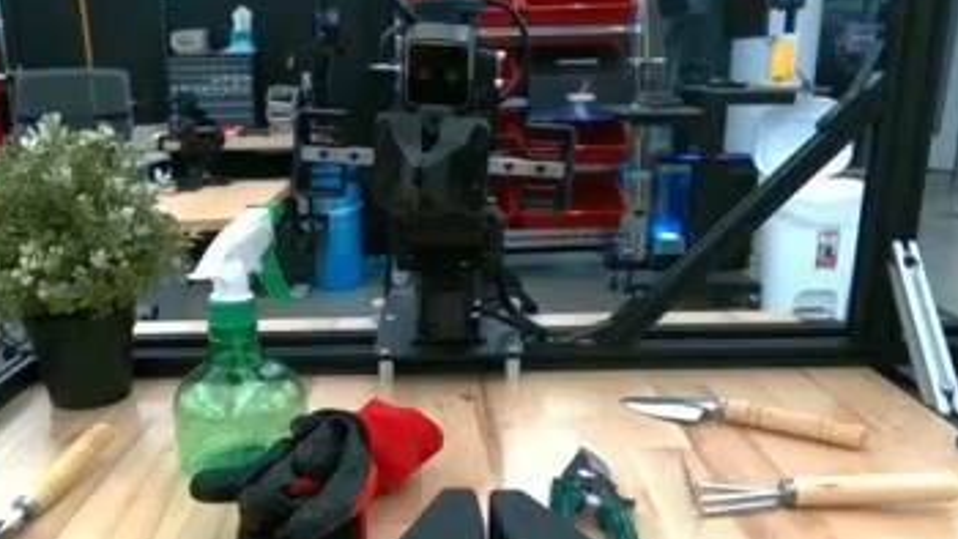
How far across, left or right, is the bottle at <244, 392> from the jaws? Answer: 10.7 cm to the left.
What's the approach distance from the fingertips to the bottle at <244, 392>? Answer: About 39.2 cm.
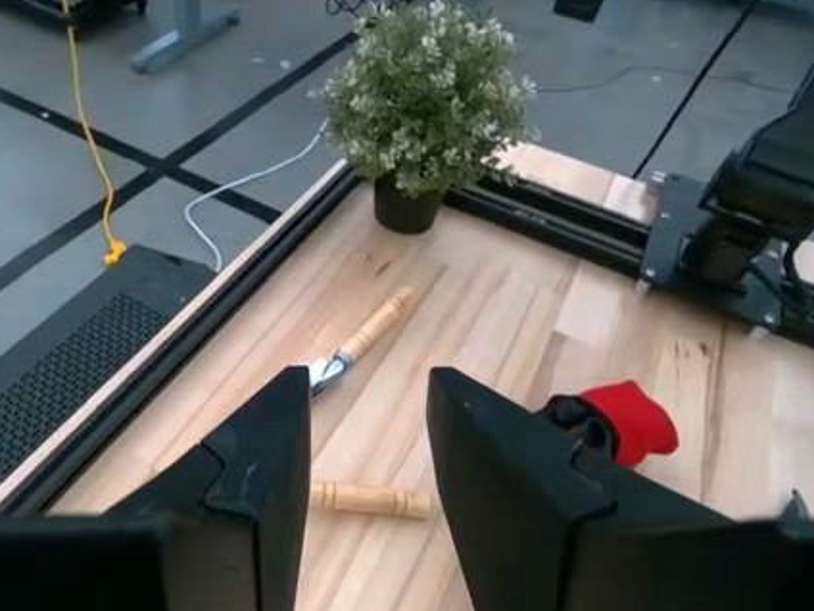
How far across, left or right, is the bushy green plant at <423, 97> from the jaws? Answer: 7.6 cm to the right.
What's the approach distance from the fingertips to the bushy green plant at <423, 97>? Answer: About 43.8 cm.
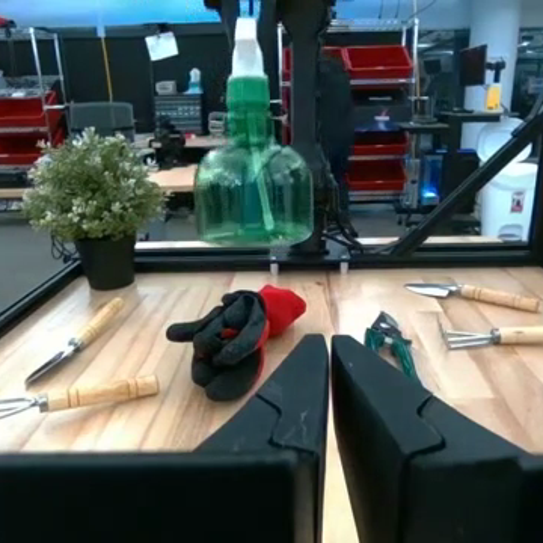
How far across, left or right, is the bottle at <254, 178> from the jaws? Answer: 3.2 cm to the left.
What's the approach distance from the fingertips to the bottle at <254, 178>? Answer: About 23.5 cm.
